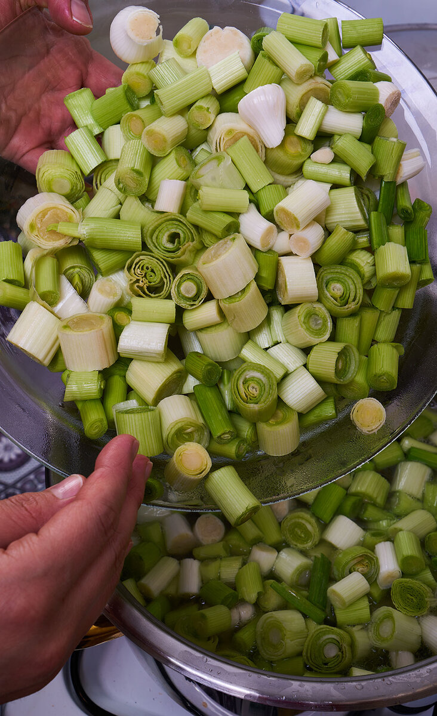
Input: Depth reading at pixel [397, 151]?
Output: Somewhere near 0.46 m.
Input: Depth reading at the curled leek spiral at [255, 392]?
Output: Somewhere near 0.43 m.
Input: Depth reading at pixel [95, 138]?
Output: Somewhere near 0.48 m.
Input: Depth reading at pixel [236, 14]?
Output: Somewhere near 0.52 m.
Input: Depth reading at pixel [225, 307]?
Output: Somewhere near 0.43 m.
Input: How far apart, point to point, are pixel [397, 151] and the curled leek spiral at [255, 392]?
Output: Approximately 0.16 m.
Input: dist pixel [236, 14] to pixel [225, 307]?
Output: I get 0.21 m.
